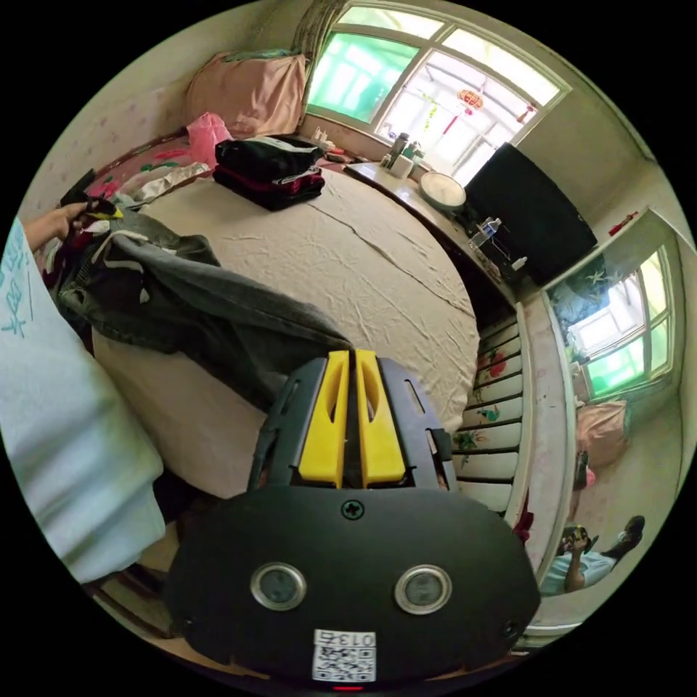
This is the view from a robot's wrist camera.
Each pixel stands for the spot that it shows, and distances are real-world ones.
**Question:** From the point at (501, 284), how far is the point at (329, 498)? Answer in a sentence.
**Answer:** The real-world distance between the point at (501, 284) and the point at (329, 498) is approximately 1346 mm.

**Question:** I want the one farther from the camera, the point at (373, 201) or the point at (329, 498). Answer in a sentence.
**Answer:** Ranking the point at (373, 201) and the point at (329, 498) by depth, the farther comes out as the point at (373, 201).

**Question:** how far away is the point at (368, 305) from the camera in this shot
Answer in a sentence.
**Answer:** Relative to the camera, the point at (368, 305) sits at a depth of 498 mm.

**Question:** How far apart are the point at (368, 305) and the point at (525, 364) in real space, point to point? Answer in a sentence.
**Answer:** Measured point to point, the point at (368, 305) and the point at (525, 364) are 799 mm apart.

